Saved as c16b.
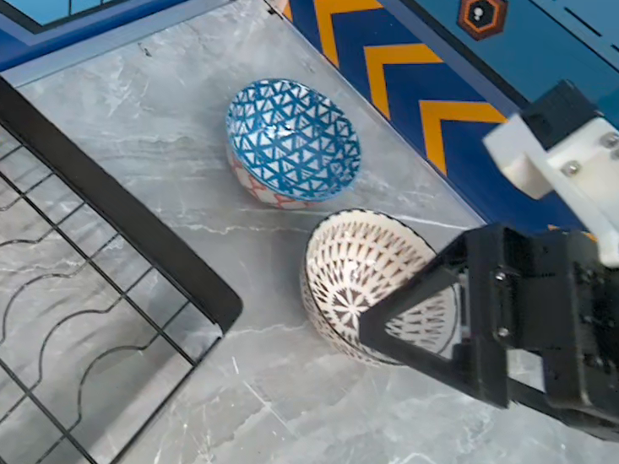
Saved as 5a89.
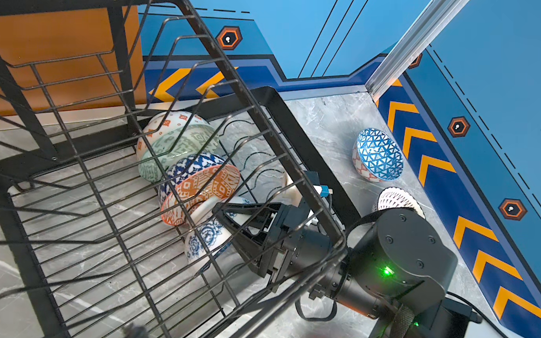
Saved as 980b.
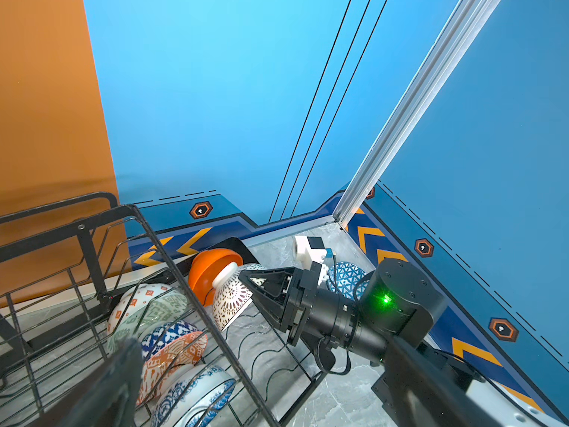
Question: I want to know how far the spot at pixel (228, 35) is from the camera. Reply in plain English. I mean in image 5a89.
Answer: The estimated depth of the spot at pixel (228, 35) from the camera is 18.0 inches.

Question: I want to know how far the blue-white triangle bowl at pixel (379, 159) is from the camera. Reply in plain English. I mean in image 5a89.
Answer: From where the picture was taken, the blue-white triangle bowl at pixel (379, 159) is about 23.0 inches away.

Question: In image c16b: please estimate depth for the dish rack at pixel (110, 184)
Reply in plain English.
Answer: Looking through the camera, the dish rack at pixel (110, 184) is about 14.9 inches away.

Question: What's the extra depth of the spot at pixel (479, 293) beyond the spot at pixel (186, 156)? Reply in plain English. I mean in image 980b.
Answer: How much farther the spot at pixel (479, 293) is than the spot at pixel (186, 156) from the camera: 7.1 inches.

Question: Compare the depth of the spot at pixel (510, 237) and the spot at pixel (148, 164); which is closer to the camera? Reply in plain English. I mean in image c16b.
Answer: Measured from the camera, the closer of the spot at pixel (510, 237) and the spot at pixel (148, 164) is the spot at pixel (510, 237).

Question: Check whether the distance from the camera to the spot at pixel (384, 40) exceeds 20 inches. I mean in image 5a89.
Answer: Yep

